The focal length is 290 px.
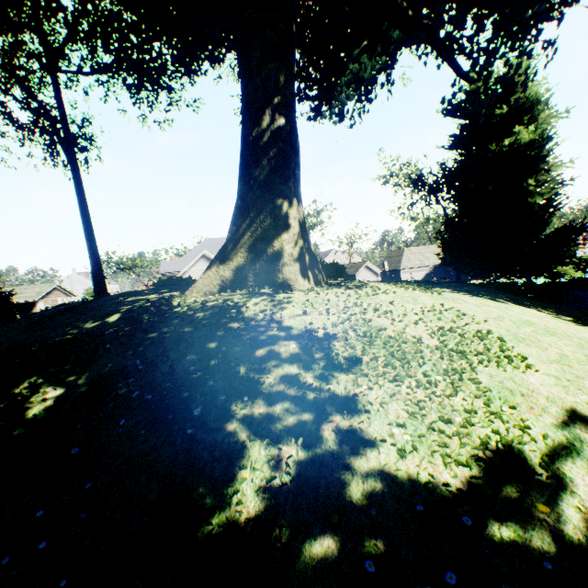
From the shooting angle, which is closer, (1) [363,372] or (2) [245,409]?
(2) [245,409]

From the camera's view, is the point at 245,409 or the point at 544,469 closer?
the point at 544,469

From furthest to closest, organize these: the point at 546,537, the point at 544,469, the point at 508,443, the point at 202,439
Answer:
the point at 202,439, the point at 508,443, the point at 544,469, the point at 546,537

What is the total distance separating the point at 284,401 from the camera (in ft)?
14.6

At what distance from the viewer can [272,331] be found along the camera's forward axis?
617 cm

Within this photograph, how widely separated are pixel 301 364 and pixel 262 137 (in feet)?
21.7

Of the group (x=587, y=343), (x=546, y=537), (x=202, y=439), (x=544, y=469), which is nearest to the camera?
(x=546, y=537)

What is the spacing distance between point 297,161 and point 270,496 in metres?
8.66

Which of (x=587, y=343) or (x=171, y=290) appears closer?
(x=587, y=343)

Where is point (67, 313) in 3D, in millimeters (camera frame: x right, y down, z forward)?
(-7872, 687, 10219)

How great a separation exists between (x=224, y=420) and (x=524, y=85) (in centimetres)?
2015

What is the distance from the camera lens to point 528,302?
10.2 metres

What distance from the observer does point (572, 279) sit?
20953 mm

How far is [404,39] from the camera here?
497 inches

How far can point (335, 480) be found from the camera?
3.28 metres

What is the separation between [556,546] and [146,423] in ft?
16.2

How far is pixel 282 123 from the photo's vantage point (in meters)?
8.52

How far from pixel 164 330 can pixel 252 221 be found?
390cm

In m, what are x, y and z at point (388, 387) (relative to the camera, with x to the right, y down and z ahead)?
(1.44, 1.42, 4.48)

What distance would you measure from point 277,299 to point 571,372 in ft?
19.2

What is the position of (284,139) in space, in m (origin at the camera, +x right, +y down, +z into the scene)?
(-0.28, -4.51, 8.57)

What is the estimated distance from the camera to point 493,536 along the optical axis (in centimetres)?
264

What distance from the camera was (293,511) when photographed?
10.1ft
